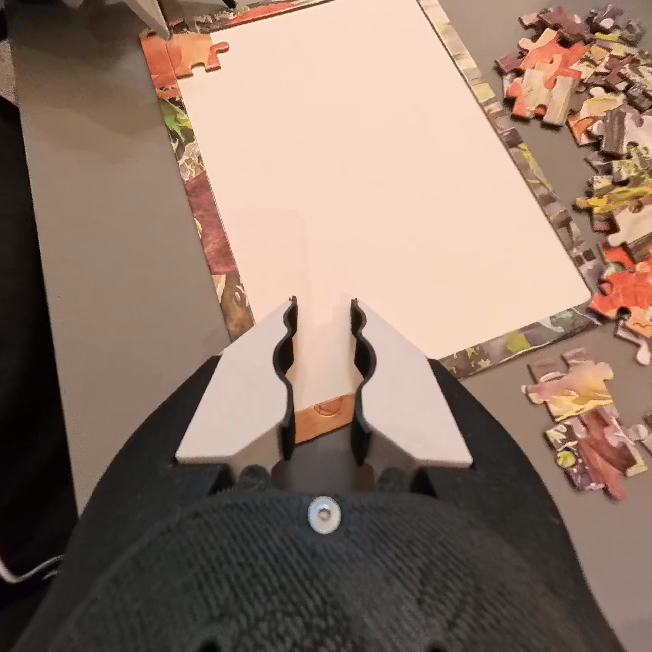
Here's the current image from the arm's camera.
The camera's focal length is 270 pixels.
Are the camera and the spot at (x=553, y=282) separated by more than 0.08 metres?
yes
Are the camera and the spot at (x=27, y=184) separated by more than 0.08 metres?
yes
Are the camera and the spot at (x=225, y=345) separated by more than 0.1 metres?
yes
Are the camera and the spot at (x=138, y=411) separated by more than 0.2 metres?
no
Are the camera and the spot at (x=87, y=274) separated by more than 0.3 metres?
no
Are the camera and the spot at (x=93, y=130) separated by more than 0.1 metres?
yes
